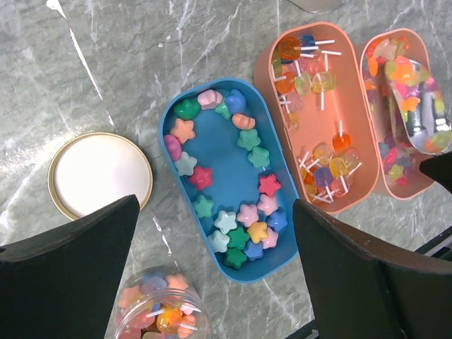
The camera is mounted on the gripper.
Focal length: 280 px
1. Tell me how far the end effector's fingertips are from the jar located at (159, 306).
A. 150 mm B. 235 mm C. 367 mm
A. 150 mm
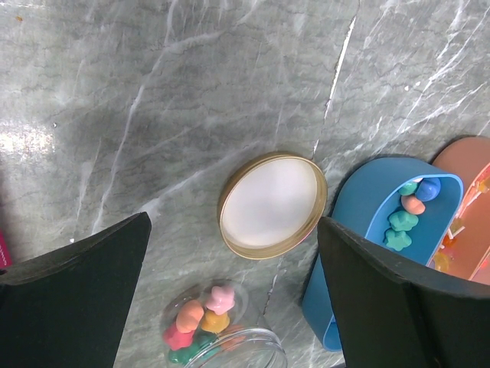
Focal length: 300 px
2. Tell me how far the end effector's fingertips are from the blue scoop-shaped holder located at (368, 198).
A. 177 mm B. 268 mm C. 117 mm
C. 117 mm
